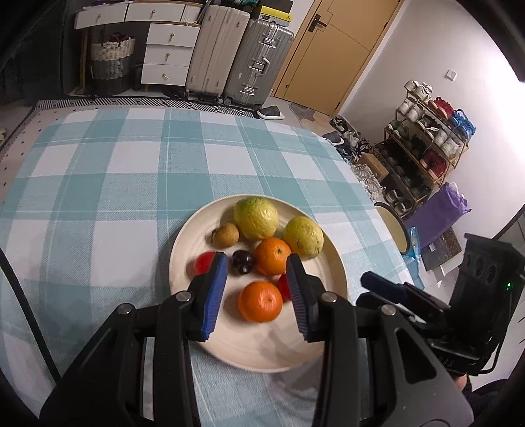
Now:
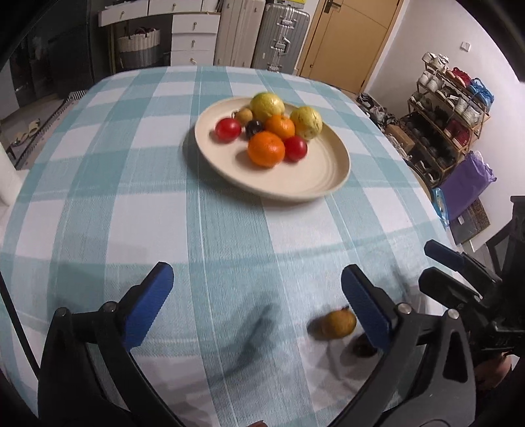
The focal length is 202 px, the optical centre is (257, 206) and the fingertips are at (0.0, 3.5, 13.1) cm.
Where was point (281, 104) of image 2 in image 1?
[274, 218]
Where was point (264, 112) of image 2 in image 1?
[255, 234]
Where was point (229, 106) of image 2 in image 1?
[211, 211]
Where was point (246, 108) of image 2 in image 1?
[232, 223]
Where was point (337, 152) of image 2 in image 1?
[334, 270]
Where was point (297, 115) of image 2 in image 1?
[296, 239]
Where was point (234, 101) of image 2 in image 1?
[216, 204]
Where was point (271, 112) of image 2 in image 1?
[263, 234]
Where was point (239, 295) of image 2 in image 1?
out of view
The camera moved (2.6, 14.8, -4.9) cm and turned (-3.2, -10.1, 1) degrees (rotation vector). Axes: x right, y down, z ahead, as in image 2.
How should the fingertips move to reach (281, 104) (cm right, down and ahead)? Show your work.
Same point in image 1: (274, 218)
Lens distortion: too large to triangulate
Depth: about 26.1 cm
Right of the camera: about 3.3 cm
Down from the camera: about -14.5 cm
Offset = (right, down, depth) - fingertips = (3.3, -14.5, 26.1) - (0.0, 3.5, 13.1) = (3.3, -18.0, 13.0) cm
Would the fingertips close on that exact spot? no
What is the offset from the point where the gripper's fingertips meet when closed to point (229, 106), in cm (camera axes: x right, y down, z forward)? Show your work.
Same point in image 1: (211, 211)
Lens distortion: too large to triangulate
Depth: about 27.1 cm
Right of the camera: about -4.2 cm
Down from the camera: about -14.8 cm
Offset = (right, down, depth) - fingertips = (-4.2, -14.8, 27.1) - (0.0, 3.5, 13.1) = (-4.2, -18.3, 14.0) cm
Would the fingertips close on that exact spot? no
